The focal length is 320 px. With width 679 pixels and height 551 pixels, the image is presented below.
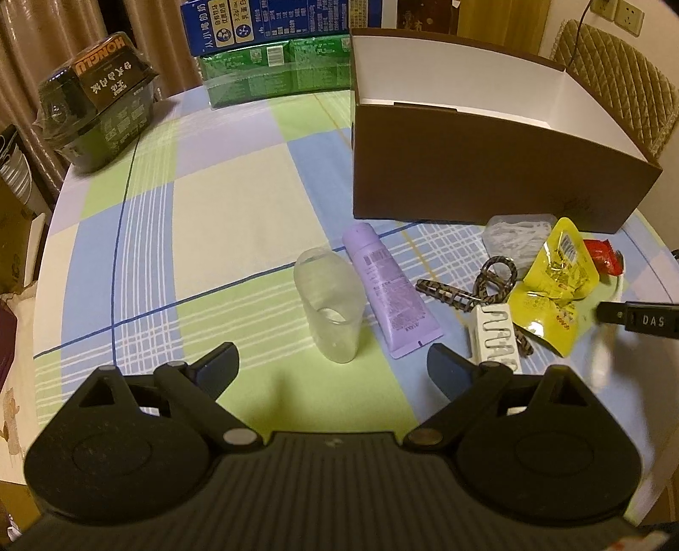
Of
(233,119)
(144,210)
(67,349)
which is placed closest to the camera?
(67,349)

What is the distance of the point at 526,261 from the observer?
24.1 cm

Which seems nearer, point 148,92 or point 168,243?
point 168,243

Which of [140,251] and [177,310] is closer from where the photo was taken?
[177,310]

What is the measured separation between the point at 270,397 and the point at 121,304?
17.4 cm

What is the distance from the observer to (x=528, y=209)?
10.49 inches

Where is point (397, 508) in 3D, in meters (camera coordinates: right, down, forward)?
(0.011, 0.040, 0.041)

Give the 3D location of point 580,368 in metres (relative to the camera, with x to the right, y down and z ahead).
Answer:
(0.216, 0.086, 0.203)

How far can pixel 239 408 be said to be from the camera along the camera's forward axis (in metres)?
0.21

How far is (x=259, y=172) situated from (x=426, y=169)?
0.19 meters

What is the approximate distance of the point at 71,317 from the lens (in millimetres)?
244

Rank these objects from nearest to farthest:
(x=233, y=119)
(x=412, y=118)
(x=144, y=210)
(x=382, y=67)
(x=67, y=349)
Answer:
1. (x=412, y=118)
2. (x=67, y=349)
3. (x=144, y=210)
4. (x=382, y=67)
5. (x=233, y=119)

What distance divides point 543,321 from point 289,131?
0.36 m

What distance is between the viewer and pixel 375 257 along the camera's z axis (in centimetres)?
24.9

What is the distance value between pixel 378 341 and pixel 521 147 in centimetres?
19.3

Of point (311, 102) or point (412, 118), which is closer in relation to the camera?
point (412, 118)

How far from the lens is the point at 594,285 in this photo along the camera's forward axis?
230 mm

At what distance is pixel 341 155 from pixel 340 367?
0.791ft

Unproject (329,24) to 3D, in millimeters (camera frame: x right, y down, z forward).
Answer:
(-5, -352, 354)

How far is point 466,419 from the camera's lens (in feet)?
0.21

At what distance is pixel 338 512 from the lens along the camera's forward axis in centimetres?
4.1

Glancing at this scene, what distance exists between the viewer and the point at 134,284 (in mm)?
265

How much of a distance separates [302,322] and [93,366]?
0.20m
